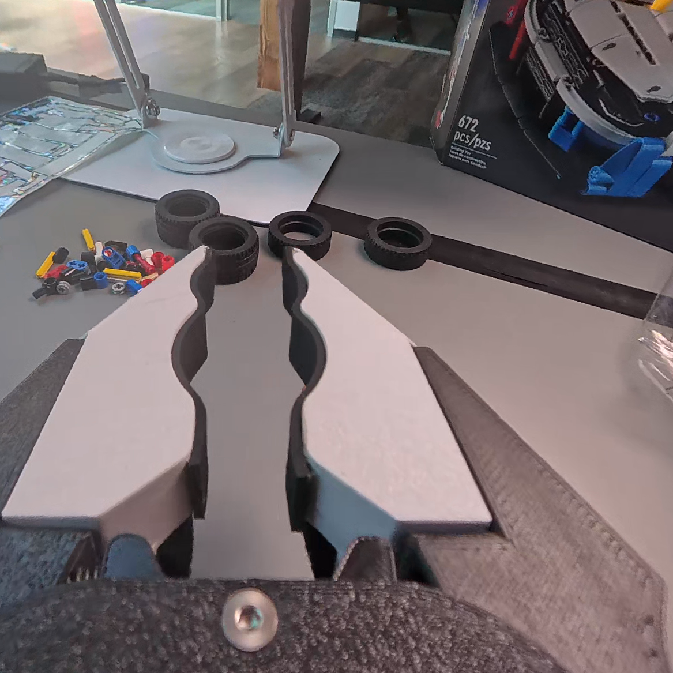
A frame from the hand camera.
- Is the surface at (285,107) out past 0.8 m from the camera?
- no
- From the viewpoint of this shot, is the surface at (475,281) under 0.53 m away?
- yes
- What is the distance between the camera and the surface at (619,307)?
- About 31.6 cm from the camera.
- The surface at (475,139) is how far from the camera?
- 40.0 cm, roughly.
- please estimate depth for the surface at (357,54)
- 309.0 cm, roughly.
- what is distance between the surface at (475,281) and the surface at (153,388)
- The distance is about 26.6 cm.
